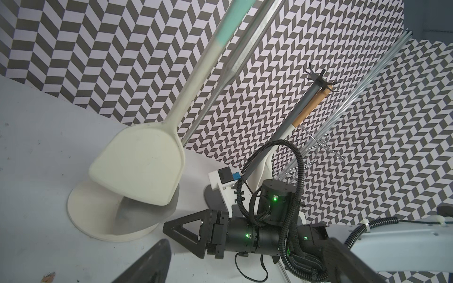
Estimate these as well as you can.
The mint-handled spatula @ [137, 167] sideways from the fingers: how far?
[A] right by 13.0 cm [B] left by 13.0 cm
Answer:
[B]
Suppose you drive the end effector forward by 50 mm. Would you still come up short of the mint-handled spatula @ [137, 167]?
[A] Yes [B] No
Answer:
[A]
